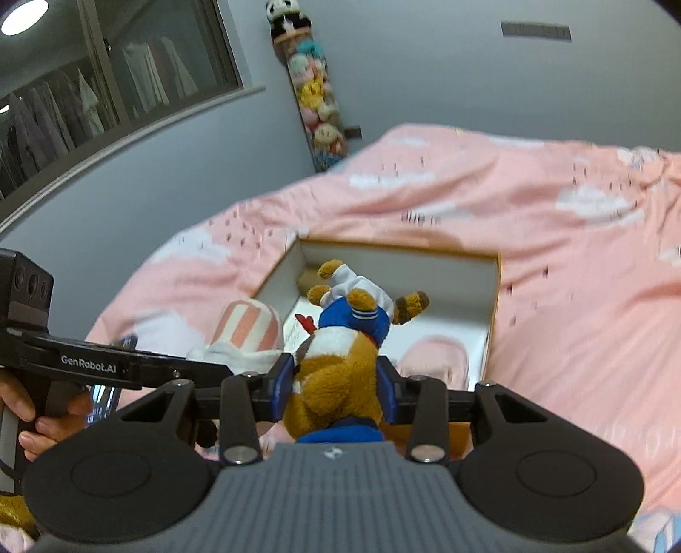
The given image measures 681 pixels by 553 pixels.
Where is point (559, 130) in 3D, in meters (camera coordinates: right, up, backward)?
(1.296, 0.897, -1.332)

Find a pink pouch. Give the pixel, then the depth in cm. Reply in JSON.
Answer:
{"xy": [439, 357], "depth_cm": 34.3}

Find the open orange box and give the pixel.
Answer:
[494, 298]

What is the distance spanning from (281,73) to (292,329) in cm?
199.6

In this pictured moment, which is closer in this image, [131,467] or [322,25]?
[131,467]

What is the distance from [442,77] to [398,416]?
79.78 inches

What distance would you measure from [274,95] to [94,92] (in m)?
1.15

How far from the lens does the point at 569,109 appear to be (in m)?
1.22

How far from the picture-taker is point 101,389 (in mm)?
330

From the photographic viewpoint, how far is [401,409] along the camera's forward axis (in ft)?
0.30

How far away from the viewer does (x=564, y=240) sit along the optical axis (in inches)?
18.05

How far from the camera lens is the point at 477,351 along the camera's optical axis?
0.39 m

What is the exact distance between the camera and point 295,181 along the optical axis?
6.860 feet

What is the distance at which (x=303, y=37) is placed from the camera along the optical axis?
159.2 cm

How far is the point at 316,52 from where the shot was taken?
165.5 cm

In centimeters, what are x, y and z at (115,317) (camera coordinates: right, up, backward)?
(-35.9, -5.3, -43.0)

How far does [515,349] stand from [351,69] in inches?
80.89

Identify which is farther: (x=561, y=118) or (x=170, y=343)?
(x=561, y=118)

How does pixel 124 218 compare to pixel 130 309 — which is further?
pixel 124 218
